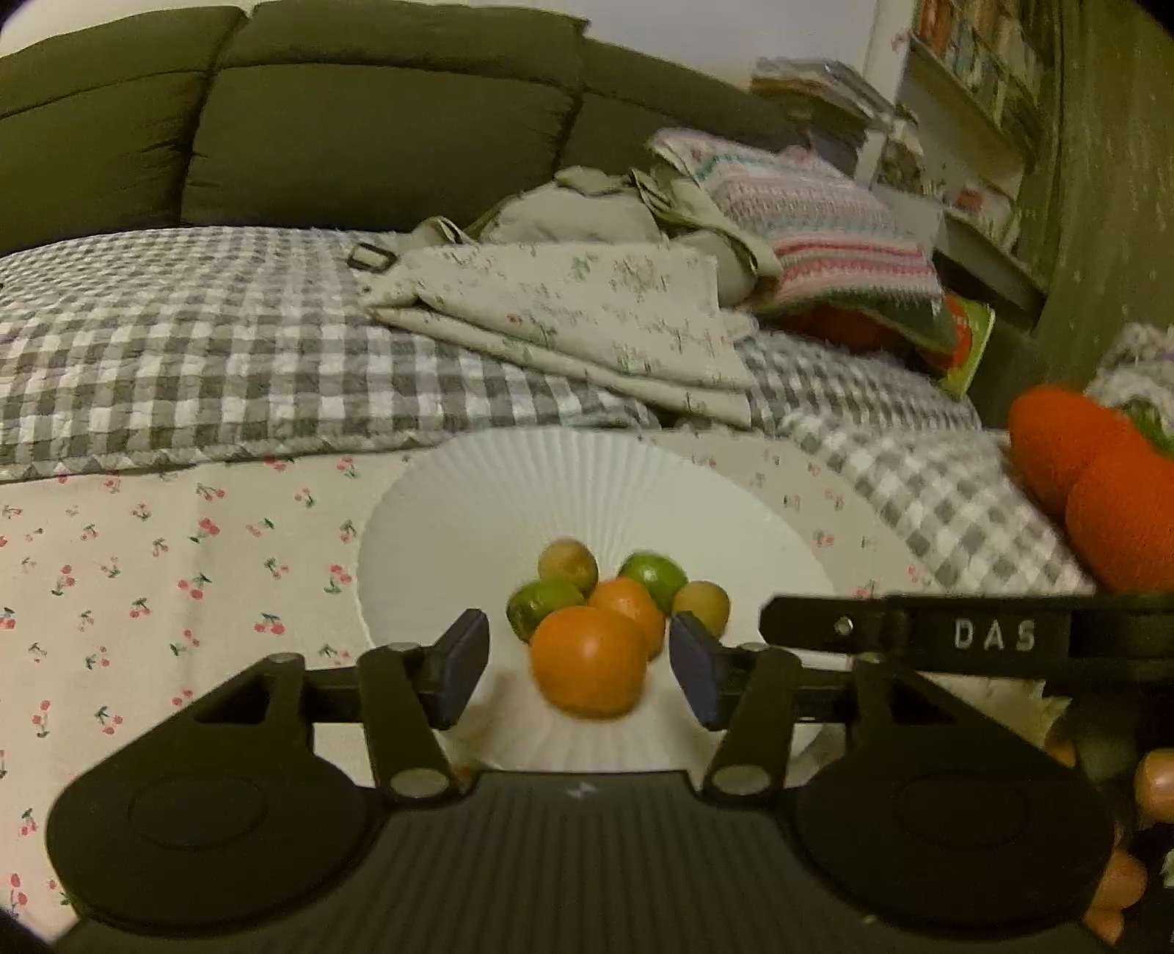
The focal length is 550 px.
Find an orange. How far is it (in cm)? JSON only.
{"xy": [588, 664], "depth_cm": 17.9}
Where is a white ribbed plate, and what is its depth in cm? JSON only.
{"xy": [458, 531], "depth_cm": 24.5}
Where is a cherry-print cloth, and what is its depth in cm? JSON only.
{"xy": [144, 588], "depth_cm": 19.1}
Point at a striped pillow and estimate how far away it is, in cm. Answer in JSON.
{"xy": [841, 249], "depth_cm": 52.4}
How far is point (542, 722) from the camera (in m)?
0.18
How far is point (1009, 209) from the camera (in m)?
1.38
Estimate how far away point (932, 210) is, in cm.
102.6
